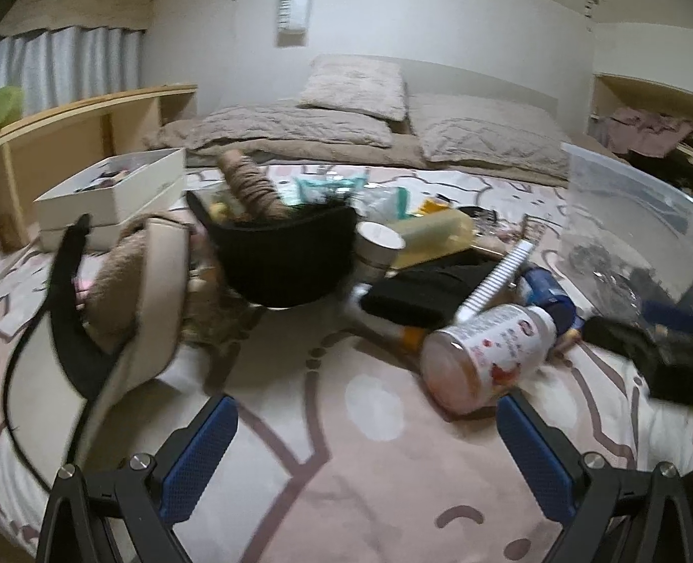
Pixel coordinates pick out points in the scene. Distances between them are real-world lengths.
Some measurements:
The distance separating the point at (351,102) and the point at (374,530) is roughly 1128 mm.
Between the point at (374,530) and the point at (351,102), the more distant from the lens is the point at (351,102).
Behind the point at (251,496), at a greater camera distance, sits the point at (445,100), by 856 mm.
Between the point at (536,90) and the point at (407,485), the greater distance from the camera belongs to the point at (536,90).
